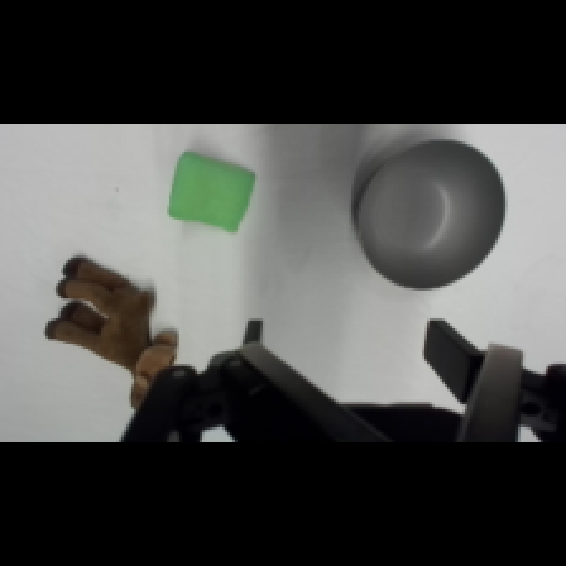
Measure how far the deer at (112, 324) and the spot at pixel (26, 165) are from each other. Use a full sentence.
The real-world distance between the deer at (112, 324) and the spot at pixel (26, 165) is approximately 0.232 m.
Measure how far the spot at pixel (51, 248) and the spot at pixel (488, 261) are from each other. Use a full sentence.
The real-world distance between the spot at pixel (51, 248) and the spot at pixel (488, 261) is approximately 0.623 m.
Measure how far the spot at pixel (64, 327) and the spot at pixel (410, 213) are from each other. Use a full sentence.
The real-world distance between the spot at pixel (64, 327) and the spot at pixel (410, 213) is approximately 0.499 m.
Measure how far the spot at pixel (387, 382) and the spot at pixel (216, 226) are from each other. Use a full sentence.
The real-world distance between the spot at pixel (387, 382) and the spot at pixel (216, 226) is approximately 0.367 m.
Which is further into the scene, the spot at pixel (387, 382) or the spot at pixel (410, 213)? Use a full sentence.
Seen from the camera, of the spot at pixel (387, 382) and the spot at pixel (410, 213) the further one is the spot at pixel (387, 382).
If I'm looking through this camera, how far away is the deer at (112, 324)? Use a full sentence.
The distance between the lens and the deer at (112, 324) is 0.411 m.
Find the distance between the spot at pixel (216, 226) and the camera. Use a full sentence.
The distance from the camera to the spot at pixel (216, 226) is 0.395 m.
